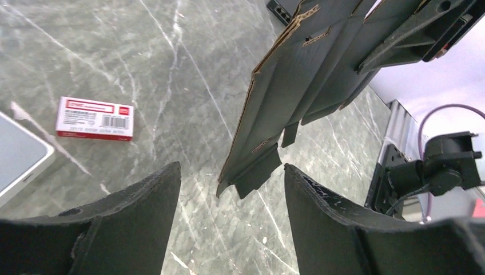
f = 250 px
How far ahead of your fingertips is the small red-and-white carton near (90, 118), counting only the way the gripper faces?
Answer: Approximately 9.2 centimetres
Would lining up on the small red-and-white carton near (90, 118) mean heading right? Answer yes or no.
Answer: No
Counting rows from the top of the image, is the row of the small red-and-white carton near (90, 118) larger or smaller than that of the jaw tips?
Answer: Smaller
